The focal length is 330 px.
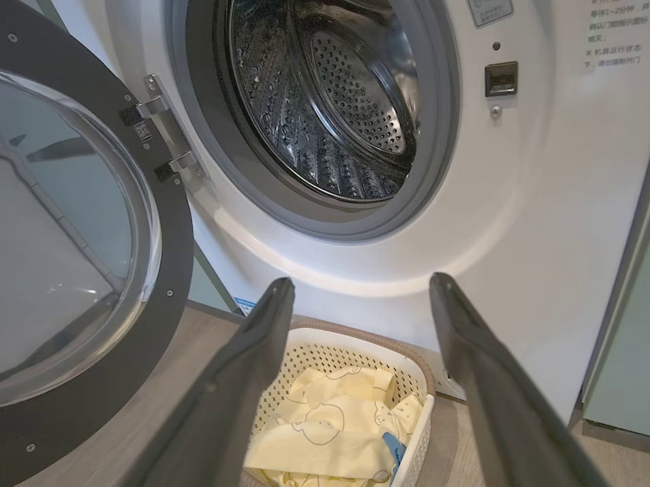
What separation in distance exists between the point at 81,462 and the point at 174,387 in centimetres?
20.0

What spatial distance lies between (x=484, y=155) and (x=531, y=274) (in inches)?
4.59

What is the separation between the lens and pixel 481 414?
0.065 m

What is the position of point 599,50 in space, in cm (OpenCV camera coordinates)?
(15.1, -10.7, 16.1)

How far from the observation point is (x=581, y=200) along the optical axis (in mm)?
215

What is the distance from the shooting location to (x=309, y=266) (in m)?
0.484

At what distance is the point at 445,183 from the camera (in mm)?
287

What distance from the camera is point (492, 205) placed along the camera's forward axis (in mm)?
271

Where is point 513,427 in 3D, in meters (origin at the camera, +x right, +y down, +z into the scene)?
(0.035, 0.034, 0.057)

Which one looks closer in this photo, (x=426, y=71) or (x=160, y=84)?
(x=426, y=71)

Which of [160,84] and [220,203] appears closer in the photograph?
[160,84]

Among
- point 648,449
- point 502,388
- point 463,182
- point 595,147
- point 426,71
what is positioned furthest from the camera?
point 648,449

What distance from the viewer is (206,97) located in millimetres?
404

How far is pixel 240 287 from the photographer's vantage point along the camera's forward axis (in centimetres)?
62.5

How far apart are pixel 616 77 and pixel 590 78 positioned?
0.52 inches

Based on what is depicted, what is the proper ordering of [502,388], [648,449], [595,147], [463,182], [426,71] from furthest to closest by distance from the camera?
[648,449] → [463,182] → [426,71] → [595,147] → [502,388]

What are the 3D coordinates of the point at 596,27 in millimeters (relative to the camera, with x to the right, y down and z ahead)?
(145, -117, 156)

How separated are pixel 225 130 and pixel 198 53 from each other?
0.089 metres

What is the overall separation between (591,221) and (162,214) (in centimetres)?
45.7

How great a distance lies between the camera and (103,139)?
38.3 centimetres

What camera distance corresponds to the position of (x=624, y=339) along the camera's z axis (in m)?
0.264

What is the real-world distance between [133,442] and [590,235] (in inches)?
31.99

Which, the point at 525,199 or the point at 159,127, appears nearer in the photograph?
the point at 525,199
